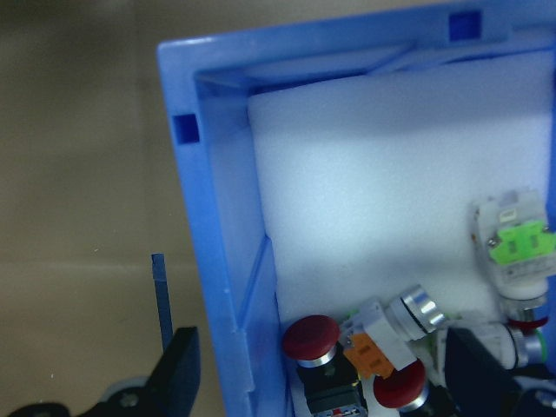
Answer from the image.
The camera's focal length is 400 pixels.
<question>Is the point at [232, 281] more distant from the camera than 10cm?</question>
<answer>Yes</answer>
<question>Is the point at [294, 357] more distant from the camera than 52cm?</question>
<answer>No</answer>
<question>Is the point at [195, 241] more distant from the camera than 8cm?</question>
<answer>Yes</answer>
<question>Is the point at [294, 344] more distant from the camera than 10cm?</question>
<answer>Yes</answer>
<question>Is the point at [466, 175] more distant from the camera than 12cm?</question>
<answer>Yes</answer>
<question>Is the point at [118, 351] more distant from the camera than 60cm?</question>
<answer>No</answer>
